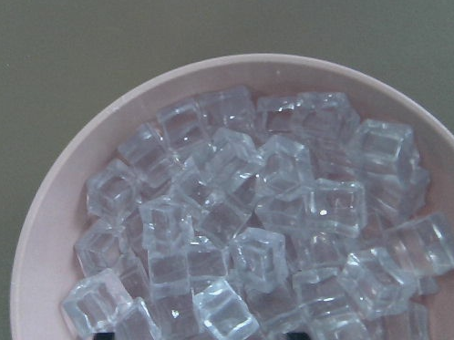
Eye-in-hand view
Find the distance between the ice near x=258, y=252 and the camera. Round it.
21 centimeters
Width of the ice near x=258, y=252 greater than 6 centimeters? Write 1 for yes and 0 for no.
0
